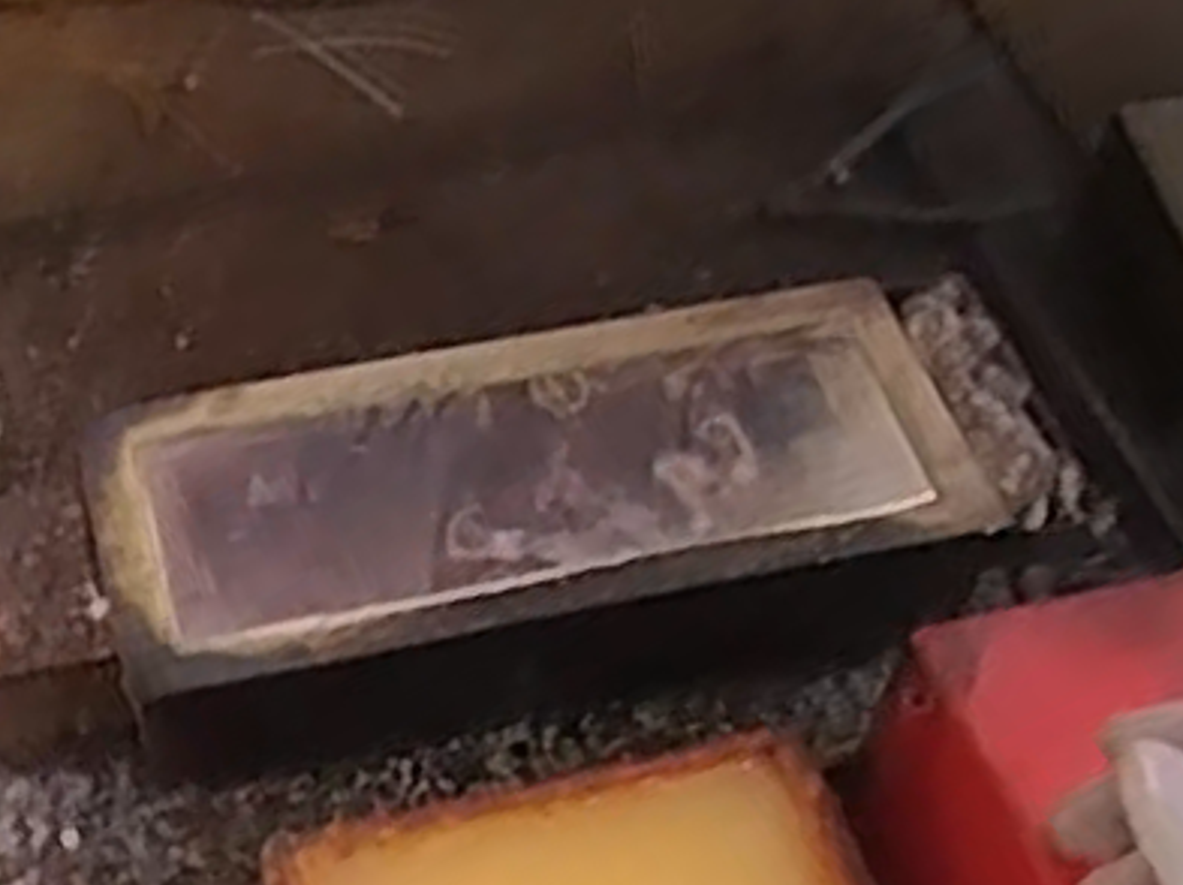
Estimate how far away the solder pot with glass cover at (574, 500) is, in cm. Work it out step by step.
Edge pixels: (109, 606), (1039, 420)
Real span ≈ 38.9 cm
Span in pixels = √((1039 - 109)² + (606 - 420)²) = 948 px
Focal length ≈ 1830 px
Depth = focal length × real span / span in pixels = 1830 × 38.9 / 948 = 75.1 cm
